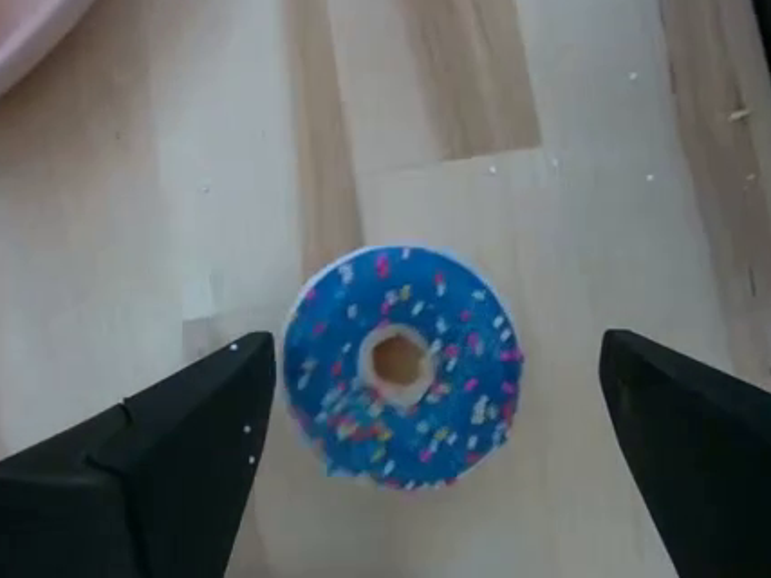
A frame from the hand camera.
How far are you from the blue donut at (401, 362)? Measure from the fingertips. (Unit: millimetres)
11 mm.
